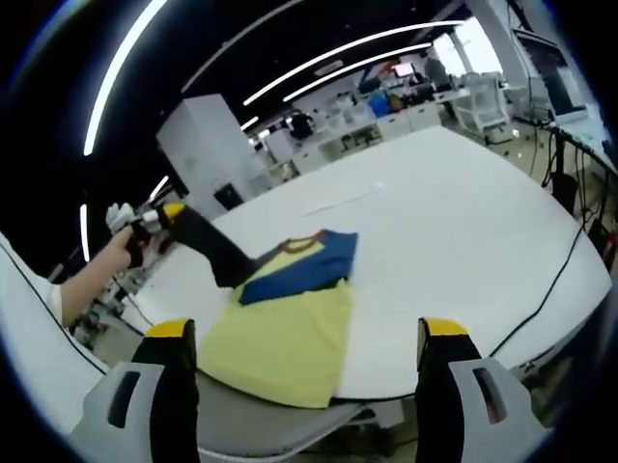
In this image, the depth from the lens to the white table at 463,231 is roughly twelve inches.
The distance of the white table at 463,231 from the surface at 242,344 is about nineteen inches.
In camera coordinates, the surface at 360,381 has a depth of eight inches.
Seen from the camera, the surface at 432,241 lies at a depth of thirteen inches.
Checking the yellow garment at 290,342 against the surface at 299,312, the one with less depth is the yellow garment at 290,342.
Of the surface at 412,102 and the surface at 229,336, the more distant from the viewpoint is the surface at 412,102.
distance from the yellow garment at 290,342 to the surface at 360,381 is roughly six inches
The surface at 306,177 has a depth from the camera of forty-eight inches.
